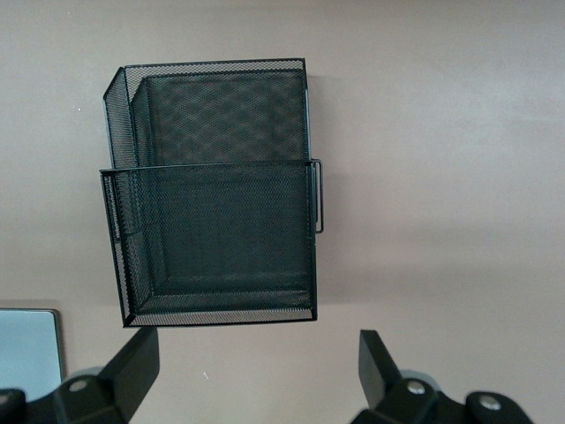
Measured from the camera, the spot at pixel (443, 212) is 56 centimeters away.
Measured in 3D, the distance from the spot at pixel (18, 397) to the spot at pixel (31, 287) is 60 centimeters.
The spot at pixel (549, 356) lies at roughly 60 centimeters from the camera.
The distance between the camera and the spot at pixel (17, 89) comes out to 52 centimeters.
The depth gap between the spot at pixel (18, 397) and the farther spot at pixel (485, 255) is 47 centimeters.
